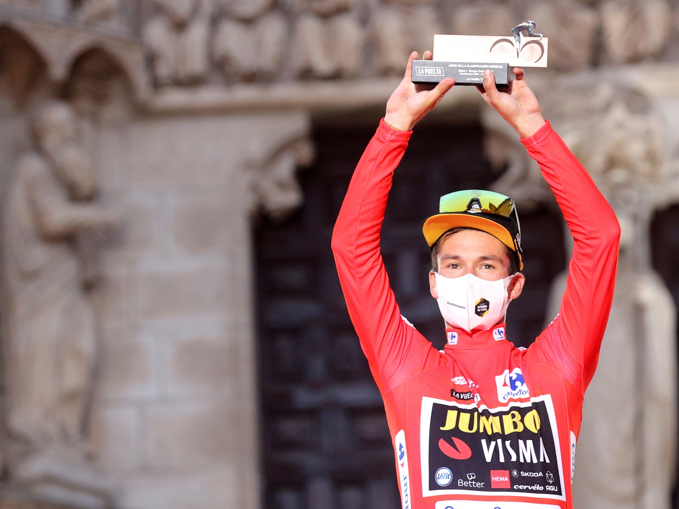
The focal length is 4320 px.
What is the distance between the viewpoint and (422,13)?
1899cm

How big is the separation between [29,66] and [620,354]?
9.43ft

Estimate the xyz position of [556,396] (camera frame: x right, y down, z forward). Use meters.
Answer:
(0.46, 0.30, 9.13)

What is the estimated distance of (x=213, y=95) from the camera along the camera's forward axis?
750 inches

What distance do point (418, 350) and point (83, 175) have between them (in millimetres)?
9133

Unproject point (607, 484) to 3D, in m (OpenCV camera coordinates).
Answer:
(1.10, 0.95, 17.76)

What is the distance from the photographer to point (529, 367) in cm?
920

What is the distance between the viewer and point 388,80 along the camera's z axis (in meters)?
19.0

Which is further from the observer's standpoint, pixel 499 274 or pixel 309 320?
pixel 309 320

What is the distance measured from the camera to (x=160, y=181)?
1905 cm

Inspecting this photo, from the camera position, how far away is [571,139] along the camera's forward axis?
18547mm

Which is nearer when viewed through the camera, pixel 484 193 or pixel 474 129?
pixel 484 193

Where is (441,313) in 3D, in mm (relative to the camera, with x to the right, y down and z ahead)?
(224, 129, 9462)

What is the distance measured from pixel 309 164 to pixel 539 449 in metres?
10.5

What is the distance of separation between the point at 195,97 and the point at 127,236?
69cm

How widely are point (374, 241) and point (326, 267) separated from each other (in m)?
9.97

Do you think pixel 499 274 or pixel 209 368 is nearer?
pixel 499 274

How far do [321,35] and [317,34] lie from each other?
4 cm

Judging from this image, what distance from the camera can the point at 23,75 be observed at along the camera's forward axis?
61.2ft

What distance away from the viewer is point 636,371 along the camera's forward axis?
17.9m

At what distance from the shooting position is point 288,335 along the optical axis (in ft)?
63.4
